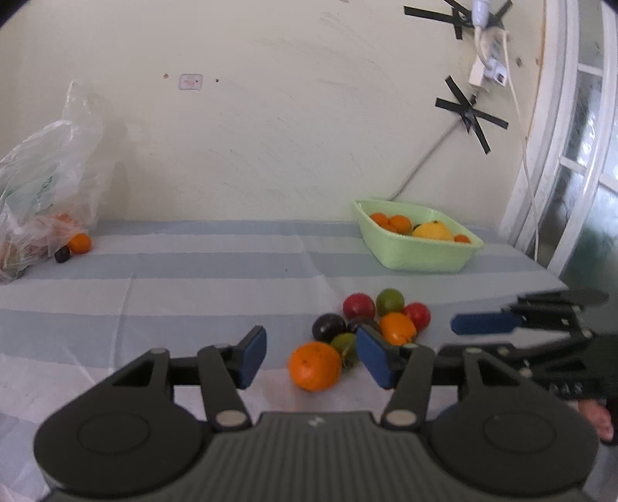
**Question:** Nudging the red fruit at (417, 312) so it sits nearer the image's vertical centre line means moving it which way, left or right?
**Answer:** Left

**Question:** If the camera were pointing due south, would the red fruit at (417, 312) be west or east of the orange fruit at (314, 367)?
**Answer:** West

